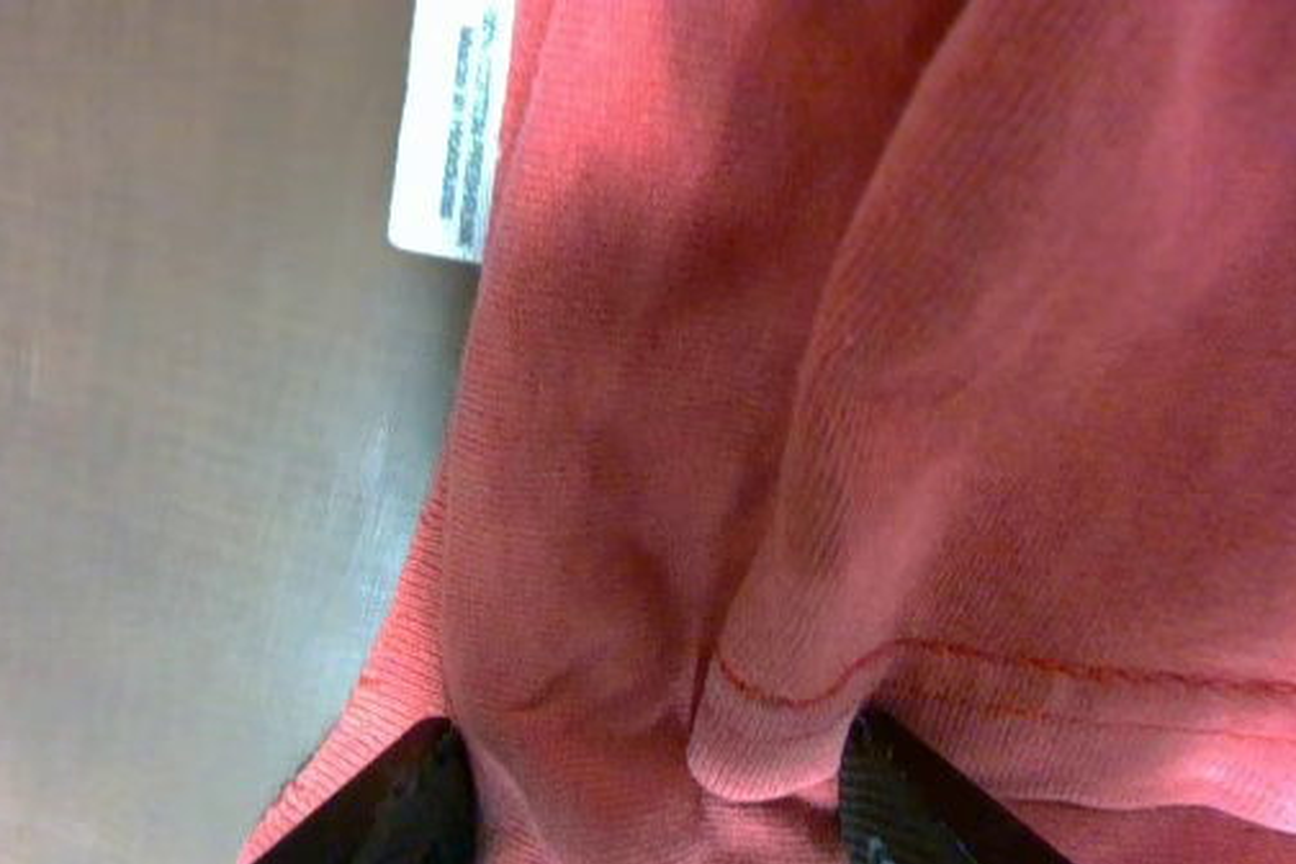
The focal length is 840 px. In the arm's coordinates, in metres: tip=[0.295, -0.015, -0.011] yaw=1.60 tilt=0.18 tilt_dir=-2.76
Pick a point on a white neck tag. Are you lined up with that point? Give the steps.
White neck tag: pixel (448, 129)
Spot straight below the gripper: (645, 759)
Offset right in the image ~ -0.019 m
Offset up in the image ~ 0.068 m
Image right, in the arm's axes = (cos(yaw), sin(yaw)) = (cos(1.60), sin(1.60)) = (-0.029, 1.000)
Image up, in the arm's axes = (-sin(yaw), cos(yaw)) = (-1.000, -0.029)
Move = offset right * image right + offset up * image up = -0.019 * (-0.029, 1.000) + 0.068 * (-1.000, -0.029) = (-0.067, -0.021) m
New position = tip + move = (0.295, -0.015) + (-0.067, -0.021) = (0.228, -0.036) m
Length of the move = sqrt((-0.067)**2 + (-0.021)**2) = 0.070 m
Lined up (within 0.02 m)? 0.070 >= 0.02, so no
